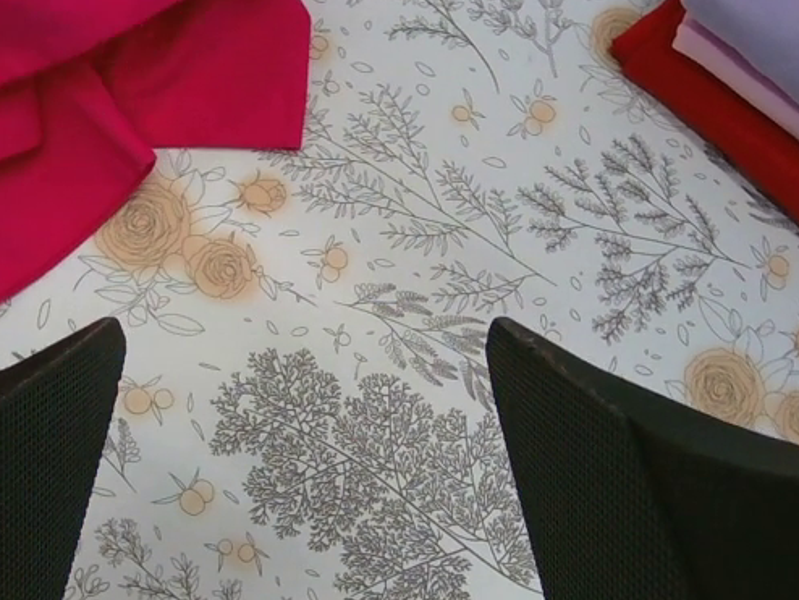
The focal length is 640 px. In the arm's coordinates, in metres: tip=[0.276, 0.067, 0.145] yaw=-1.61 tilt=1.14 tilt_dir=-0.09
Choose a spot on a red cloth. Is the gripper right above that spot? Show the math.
Red cloth: at (759, 147)
Where the gripper would land: (277, 374)
Gap right in the image ≈ 0.229 m
Gap up in the image ≈ 0.107 m
Image right, in the arm's axes = (cos(yaw), sin(yaw)) = (cos(-1.61), sin(-1.61)) = (-0.039, -0.999)
Image up, in the arm's axes = (-sin(yaw), cos(yaw)) = (0.999, -0.039)
Move = gap right × image right + gap up × image up = 0.229 × (-0.039, -0.999) + 0.107 × (0.999, -0.039) = (0.098, -0.233) m
Target = tip + move = (0.276, 0.067) + (0.098, -0.233) = (0.374, -0.166) m
Distance to move = √(0.098² + (-0.233)²) = 0.253 m
Lined up (within 0.02 m)? 0.253 ≥ 0.02, so no
